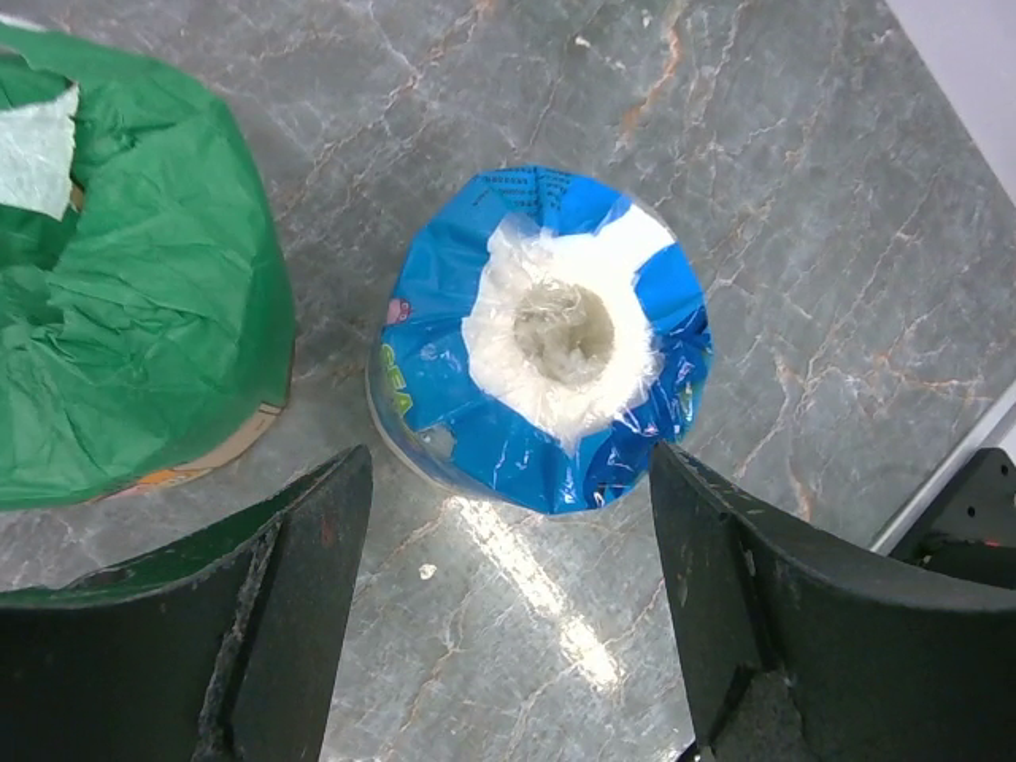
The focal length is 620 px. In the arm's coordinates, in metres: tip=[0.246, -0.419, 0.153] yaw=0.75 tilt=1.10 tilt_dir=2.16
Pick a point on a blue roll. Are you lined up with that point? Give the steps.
Blue roll: at (473, 432)
Where the gripper would land if it went straight down: (474, 470)
Offset right in the picture: about -0.001 m
Offset up in the picture: about 0.011 m
Picture right, in the arm's axes = (cos(yaw), sin(yaw)) = (cos(0.75), sin(0.75)) = (0.732, 0.682)
Picture up, in the arm's axes = (-sin(yaw), cos(yaw)) = (-0.682, 0.732)
Move = offset right * picture right + offset up * picture up = -0.001 * (0.732, 0.682) + 0.011 * (-0.682, 0.732) = (-0.008, 0.007) m
Goal = tip + move = (0.246, -0.419) + (-0.008, 0.007) = (0.238, -0.412) m
Distance to move = sqrt((-0.008)^2 + 0.007^2) = 0.011 m
Lined up (within 0.02 m)? 0.011 < 0.02, so yes
